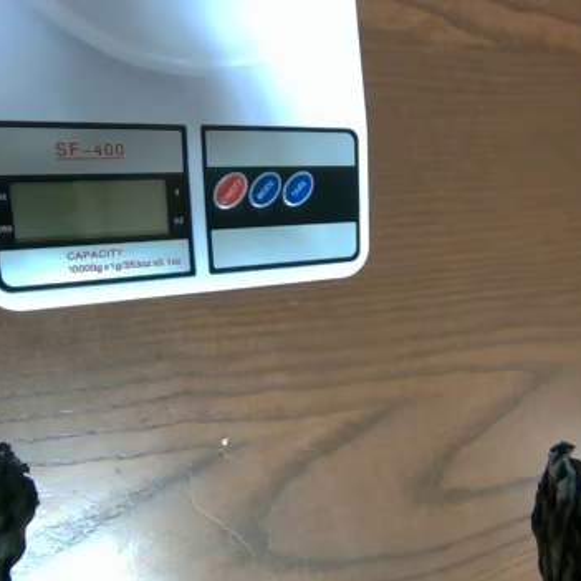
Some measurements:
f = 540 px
**Question:** Which way to the grey display at <88, 209> from the tool tip, left or right?
**Answer:** left

**Question:** how far till the fingertips are even with the grey display at <88, 209>
**Answer:** 4.3 in

**Question:** Does the hand have to go higher or lower in its camera image to point at the grey display at <88, 209>?
**Answer:** up

